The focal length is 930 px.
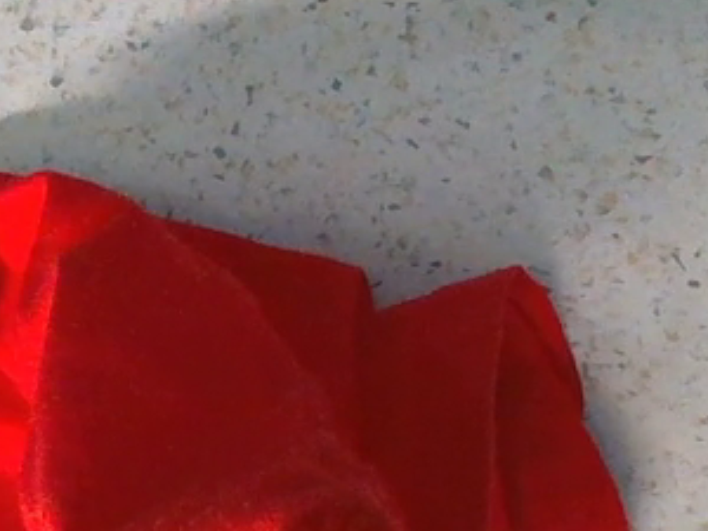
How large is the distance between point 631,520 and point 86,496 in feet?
0.394

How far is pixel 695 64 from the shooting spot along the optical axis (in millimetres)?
183

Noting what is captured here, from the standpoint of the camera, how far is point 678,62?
0.605ft

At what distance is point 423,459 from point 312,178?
69 millimetres

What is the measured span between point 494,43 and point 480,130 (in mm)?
19

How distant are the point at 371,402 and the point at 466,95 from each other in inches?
2.70

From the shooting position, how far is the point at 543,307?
0.626 feet

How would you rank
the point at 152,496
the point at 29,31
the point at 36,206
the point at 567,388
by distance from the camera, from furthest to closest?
the point at 29,31
the point at 36,206
the point at 567,388
the point at 152,496

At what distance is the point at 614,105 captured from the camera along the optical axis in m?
0.189

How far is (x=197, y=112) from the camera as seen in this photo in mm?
223

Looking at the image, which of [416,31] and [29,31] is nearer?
[416,31]

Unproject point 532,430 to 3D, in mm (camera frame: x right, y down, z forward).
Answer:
(35, 33, 182)

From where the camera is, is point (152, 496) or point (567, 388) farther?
point (567, 388)

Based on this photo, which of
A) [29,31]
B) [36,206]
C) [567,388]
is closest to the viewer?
[567,388]

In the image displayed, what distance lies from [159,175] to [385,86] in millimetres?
61

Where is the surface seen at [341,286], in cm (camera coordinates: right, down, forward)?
(-0.3, 0.5, 19.8)

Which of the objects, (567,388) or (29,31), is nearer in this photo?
(567,388)

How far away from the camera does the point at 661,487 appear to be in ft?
0.610

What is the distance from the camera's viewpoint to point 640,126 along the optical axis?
187 millimetres

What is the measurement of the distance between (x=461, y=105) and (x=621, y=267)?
1.92 inches

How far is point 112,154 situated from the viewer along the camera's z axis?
0.759 ft

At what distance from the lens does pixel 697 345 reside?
183mm

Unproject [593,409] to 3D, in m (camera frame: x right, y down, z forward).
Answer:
(0.050, 0.030, 0.191)
